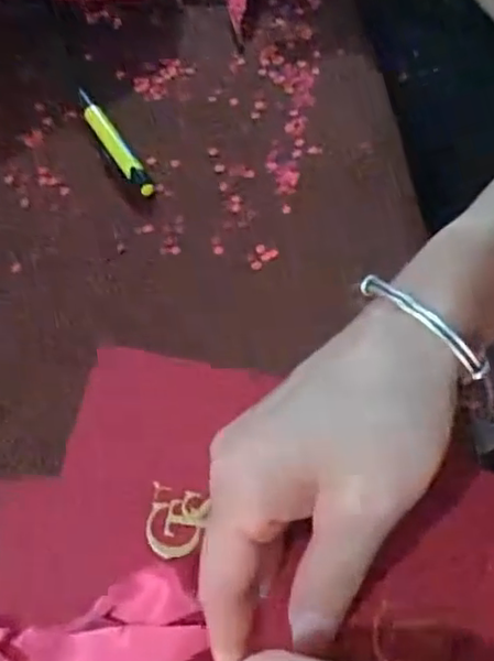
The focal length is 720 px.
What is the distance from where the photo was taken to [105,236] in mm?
382

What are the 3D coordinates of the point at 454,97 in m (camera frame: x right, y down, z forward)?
(0.127, -0.142, 0.431)

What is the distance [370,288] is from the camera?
0.765ft

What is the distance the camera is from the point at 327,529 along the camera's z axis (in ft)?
0.70

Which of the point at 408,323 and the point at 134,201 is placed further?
the point at 134,201

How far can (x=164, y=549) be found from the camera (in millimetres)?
271

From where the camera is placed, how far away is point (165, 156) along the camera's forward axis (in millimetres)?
408

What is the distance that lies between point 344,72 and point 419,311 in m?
0.27

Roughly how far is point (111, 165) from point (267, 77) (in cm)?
11.5

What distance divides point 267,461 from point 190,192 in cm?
22.1

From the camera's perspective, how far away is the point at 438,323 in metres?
0.21

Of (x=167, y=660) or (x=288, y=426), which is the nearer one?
(x=288, y=426)

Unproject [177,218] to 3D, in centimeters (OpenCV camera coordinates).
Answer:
(-3.7, -6.0, 38.5)

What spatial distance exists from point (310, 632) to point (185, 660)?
4.5 centimetres

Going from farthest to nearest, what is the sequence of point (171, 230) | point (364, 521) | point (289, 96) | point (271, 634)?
point (289, 96), point (171, 230), point (271, 634), point (364, 521)

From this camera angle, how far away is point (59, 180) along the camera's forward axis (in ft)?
1.32

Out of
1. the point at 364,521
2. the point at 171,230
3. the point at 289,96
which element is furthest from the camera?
the point at 289,96

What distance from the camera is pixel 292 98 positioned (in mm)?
431

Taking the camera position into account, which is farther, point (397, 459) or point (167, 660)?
point (167, 660)

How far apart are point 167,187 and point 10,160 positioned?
9.5 centimetres

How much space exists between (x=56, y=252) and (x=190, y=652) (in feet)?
0.72

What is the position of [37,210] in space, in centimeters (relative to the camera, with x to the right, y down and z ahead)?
(-11.4, -6.5, 39.4)

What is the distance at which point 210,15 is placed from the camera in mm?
473
